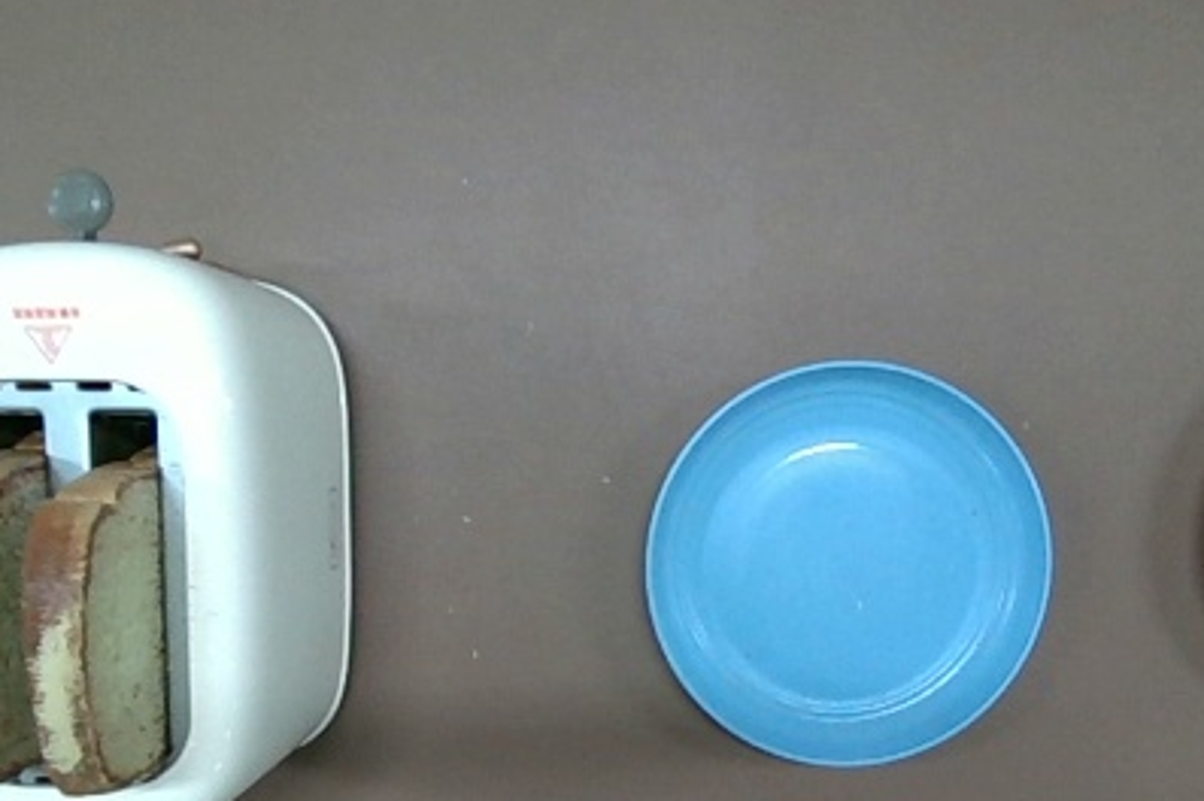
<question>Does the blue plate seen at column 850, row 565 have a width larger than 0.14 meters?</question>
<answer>yes</answer>
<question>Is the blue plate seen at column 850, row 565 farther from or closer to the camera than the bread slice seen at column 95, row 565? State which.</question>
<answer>farther</answer>
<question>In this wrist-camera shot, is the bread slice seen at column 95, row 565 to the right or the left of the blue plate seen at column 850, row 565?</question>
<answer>left</answer>
